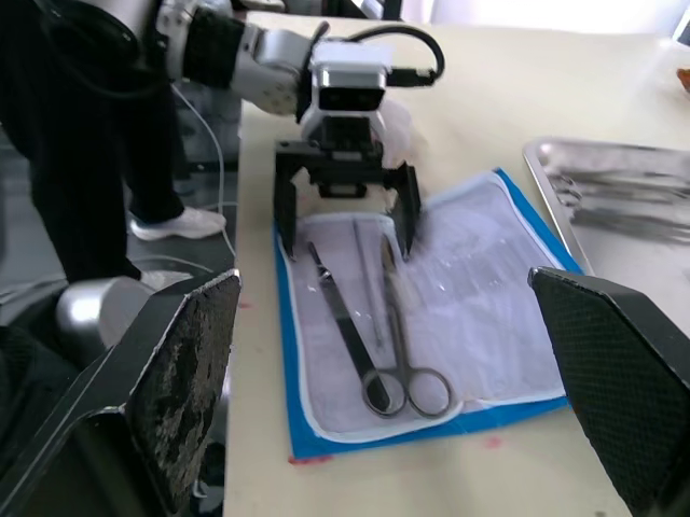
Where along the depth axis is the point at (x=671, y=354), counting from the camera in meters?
0.060 m.
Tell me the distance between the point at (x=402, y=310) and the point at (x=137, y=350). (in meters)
0.200 m.
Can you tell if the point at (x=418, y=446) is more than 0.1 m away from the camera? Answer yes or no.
Yes.
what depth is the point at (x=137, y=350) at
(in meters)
0.062 m.
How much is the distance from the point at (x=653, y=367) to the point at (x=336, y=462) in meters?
0.155 m.
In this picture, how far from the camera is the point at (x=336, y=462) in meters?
0.188 m.
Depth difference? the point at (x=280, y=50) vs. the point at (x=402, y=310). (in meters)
0.066 m.
